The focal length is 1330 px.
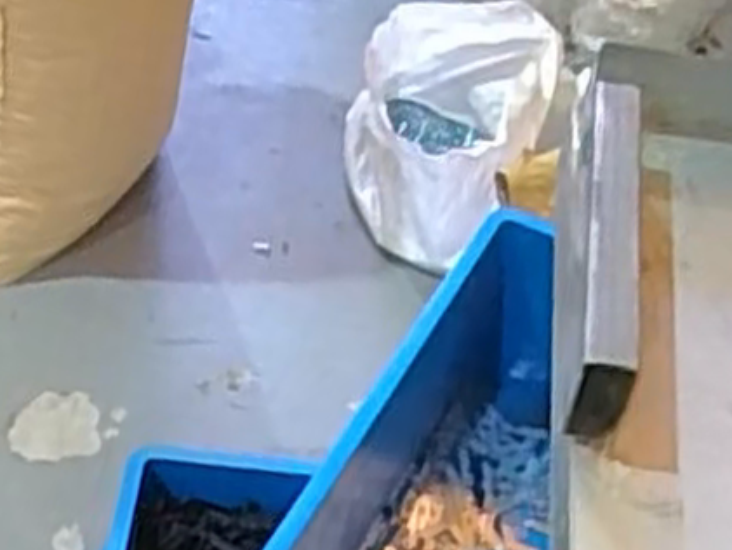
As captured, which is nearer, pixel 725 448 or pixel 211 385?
pixel 725 448

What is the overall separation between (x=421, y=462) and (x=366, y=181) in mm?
695

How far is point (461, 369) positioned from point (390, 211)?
53.3 centimetres

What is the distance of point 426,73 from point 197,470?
2.990 feet

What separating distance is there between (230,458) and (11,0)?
22.35 inches

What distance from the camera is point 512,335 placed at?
1275 millimetres

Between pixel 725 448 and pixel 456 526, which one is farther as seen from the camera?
pixel 456 526

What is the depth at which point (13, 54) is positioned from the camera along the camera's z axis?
56.70 inches

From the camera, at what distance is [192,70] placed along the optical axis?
2.072 meters

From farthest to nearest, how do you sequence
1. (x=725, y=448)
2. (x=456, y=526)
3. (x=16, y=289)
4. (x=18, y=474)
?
(x=16, y=289) > (x=18, y=474) > (x=456, y=526) > (x=725, y=448)

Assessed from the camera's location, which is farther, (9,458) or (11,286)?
(11,286)

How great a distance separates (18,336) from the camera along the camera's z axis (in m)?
1.585

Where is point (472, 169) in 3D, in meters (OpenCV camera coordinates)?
(0.134, -0.133, 1.693)

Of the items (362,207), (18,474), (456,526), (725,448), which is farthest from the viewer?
(362,207)

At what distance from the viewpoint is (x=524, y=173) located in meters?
1.740

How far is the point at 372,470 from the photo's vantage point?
46.83 inches

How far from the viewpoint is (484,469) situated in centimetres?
123.5

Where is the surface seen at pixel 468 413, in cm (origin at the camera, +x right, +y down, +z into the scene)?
(9.9, 13.4, 128.8)

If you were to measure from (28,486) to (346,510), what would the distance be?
1.473 ft

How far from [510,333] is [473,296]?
60mm

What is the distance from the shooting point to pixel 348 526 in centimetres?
114.7

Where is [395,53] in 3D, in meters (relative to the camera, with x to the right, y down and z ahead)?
(0.043, -0.325, 1.963)

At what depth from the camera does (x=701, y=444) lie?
492 mm
